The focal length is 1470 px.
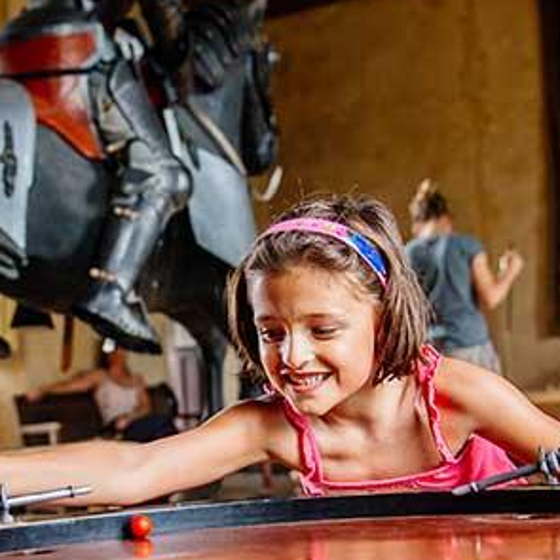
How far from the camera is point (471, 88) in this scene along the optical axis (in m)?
12.0

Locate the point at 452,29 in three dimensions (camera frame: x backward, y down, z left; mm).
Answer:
(-12076, -2002, -1377)

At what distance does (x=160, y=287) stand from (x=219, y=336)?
1.38 feet

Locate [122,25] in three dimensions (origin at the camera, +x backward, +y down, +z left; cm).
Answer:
(-550, -94, 59)

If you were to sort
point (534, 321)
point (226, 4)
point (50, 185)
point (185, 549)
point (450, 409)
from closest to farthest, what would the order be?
point (185, 549), point (450, 409), point (50, 185), point (226, 4), point (534, 321)

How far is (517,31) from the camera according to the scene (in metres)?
11.8

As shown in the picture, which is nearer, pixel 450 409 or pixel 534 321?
pixel 450 409

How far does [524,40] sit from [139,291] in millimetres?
7123

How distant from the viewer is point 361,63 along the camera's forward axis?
12.6m

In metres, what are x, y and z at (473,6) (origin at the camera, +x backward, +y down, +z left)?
(-11.95, -2.16, -1.52)

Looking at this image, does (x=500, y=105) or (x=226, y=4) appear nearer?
(x=226, y=4)

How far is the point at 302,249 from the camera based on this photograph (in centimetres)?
202

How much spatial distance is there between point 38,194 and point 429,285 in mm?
3056

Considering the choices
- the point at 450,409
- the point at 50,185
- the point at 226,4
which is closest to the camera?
the point at 450,409

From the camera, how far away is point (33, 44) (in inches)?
194

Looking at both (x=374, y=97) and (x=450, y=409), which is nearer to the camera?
(x=450, y=409)

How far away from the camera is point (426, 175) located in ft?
40.1

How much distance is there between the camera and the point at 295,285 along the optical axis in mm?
1927

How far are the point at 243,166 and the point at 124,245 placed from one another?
118 cm

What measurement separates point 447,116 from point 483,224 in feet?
3.09

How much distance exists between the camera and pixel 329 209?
2.20 meters

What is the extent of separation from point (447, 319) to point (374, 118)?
5293mm

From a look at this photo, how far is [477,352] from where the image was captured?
766cm
